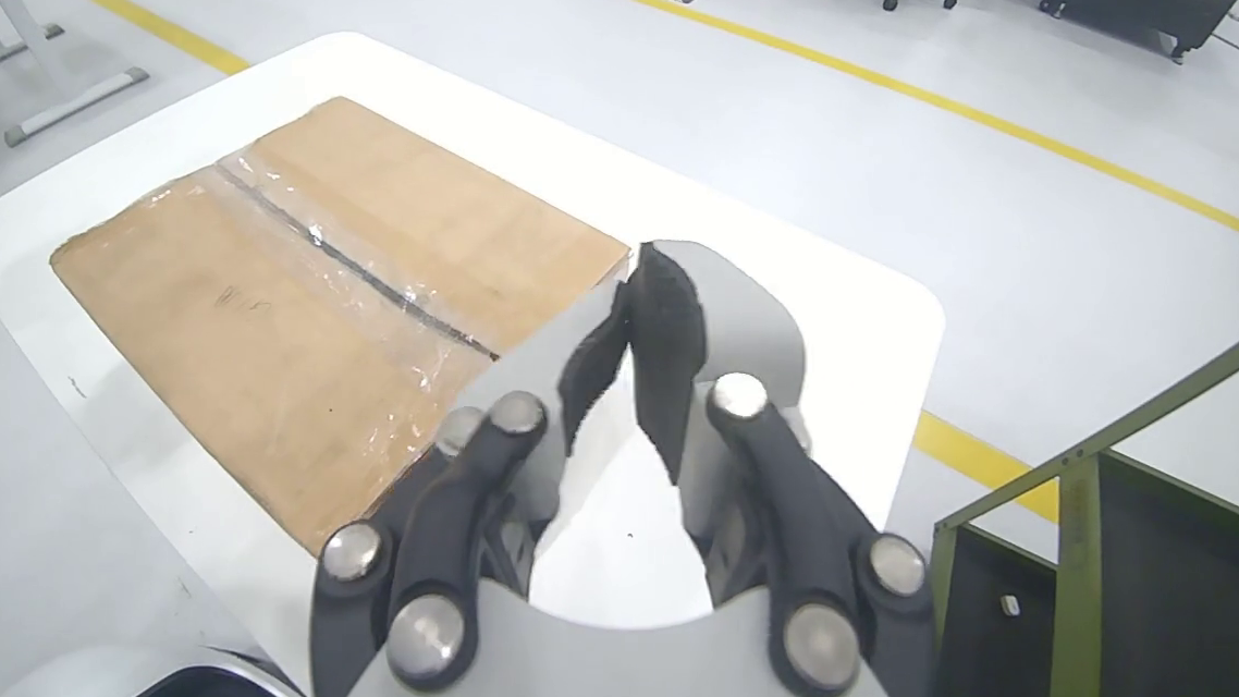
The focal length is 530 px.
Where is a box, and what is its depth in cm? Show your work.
Pixel: (309, 296)
Edge pixels: (177, 414), (450, 152)
Apparent size = sqrt((450 - 177)^2 + (414 - 152)^2) = 378 px
Actual size ≈ 24.1 cm
Distance = focal length * actual size / apparent size = 530 * 24.1 / 378 = 33.8 cm
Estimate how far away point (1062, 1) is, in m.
2.633
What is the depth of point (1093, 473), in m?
0.586
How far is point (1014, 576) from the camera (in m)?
0.821
